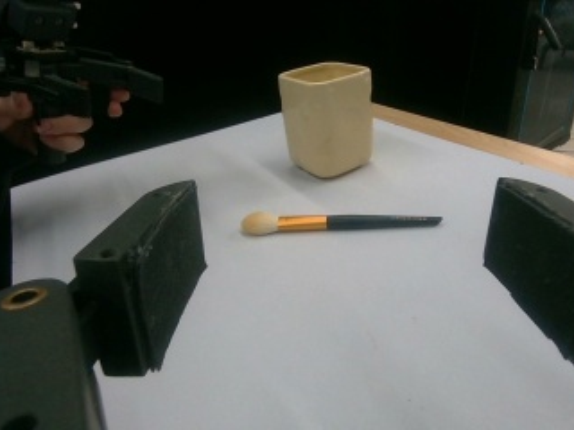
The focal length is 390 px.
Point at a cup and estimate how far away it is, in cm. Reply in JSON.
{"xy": [323, 88], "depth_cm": 38.8}
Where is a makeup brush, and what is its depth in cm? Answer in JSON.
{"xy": [260, 223], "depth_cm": 35.9}
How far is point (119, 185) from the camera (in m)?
0.50
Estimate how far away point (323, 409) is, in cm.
21.1
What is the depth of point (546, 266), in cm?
7.5
